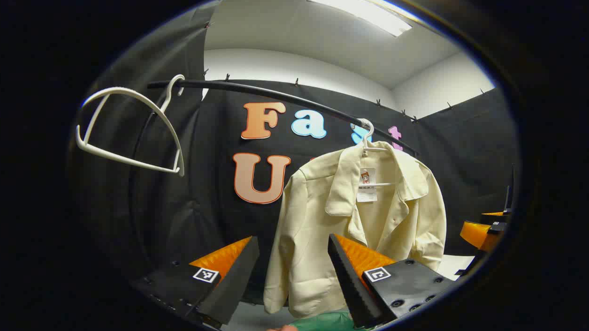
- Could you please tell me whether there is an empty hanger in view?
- Yes, an empty white hanger is on the left.
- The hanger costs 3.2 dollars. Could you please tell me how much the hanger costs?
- 3.2 dollars
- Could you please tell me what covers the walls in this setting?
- The walls are mostly covered with black fabric-like sheeting, with white wall showing above it.
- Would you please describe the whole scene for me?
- A cream-coloured jacket hangs from a dark rail, with an empty white hanger to the left. Colourful letters decorate the black backdrop behind, and a bright ceiling light shines above. Two black gripper jaws with orange parts and square markers reach in from the bottom.
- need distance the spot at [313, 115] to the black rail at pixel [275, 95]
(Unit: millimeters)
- 724 millimetres
